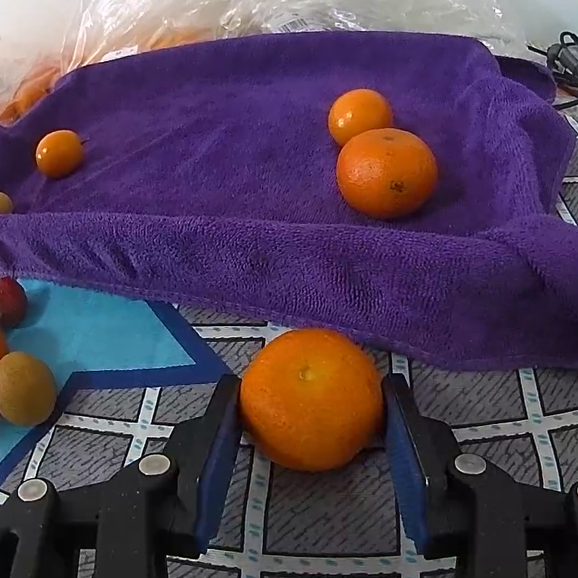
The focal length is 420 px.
- If the red fruit located at 5,297 were moved halfway toward the big orange located at 308,391, would it then be left of the big orange located at 308,391 in the camera's view?
- Yes
- If a crop box centered on the red fruit located at 5,297 were slid until it was centered on the big orange located at 308,391, would it slide left or right?
- Right
- At a constant speed, which of the big orange located at 308,391 or the red fruit located at 5,297 would the camera reach later if heading straight for it?
- The red fruit
- With focus locked on the red fruit located at 5,297, does the big orange located at 308,391 sit behind the focus or in front of the focus?
- In front of the focus
